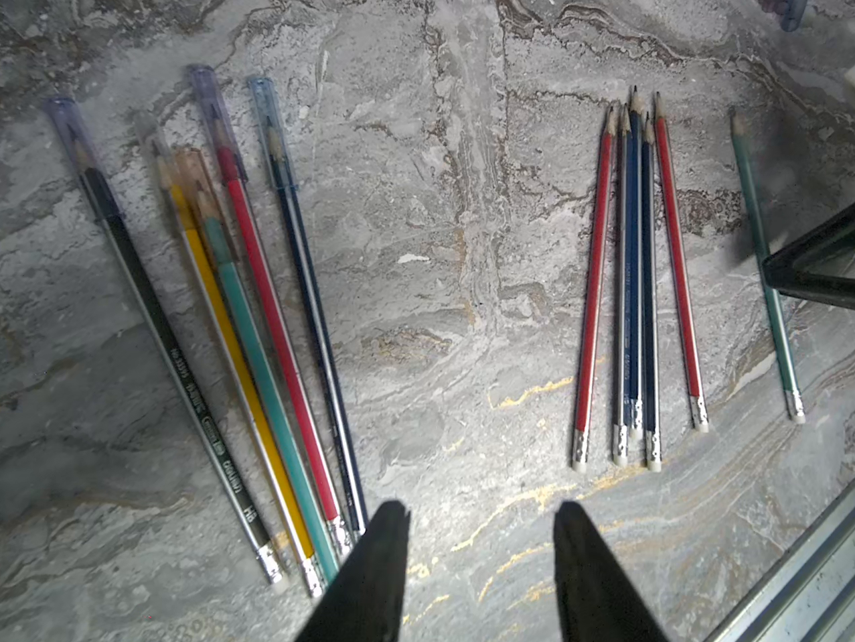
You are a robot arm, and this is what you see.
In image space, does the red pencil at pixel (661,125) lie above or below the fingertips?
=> Above
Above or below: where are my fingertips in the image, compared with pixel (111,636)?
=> Above
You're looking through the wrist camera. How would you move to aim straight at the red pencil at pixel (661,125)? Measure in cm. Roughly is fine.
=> Right 10 cm, up 4 cm
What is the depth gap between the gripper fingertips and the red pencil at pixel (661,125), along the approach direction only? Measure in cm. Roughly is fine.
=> 21 cm
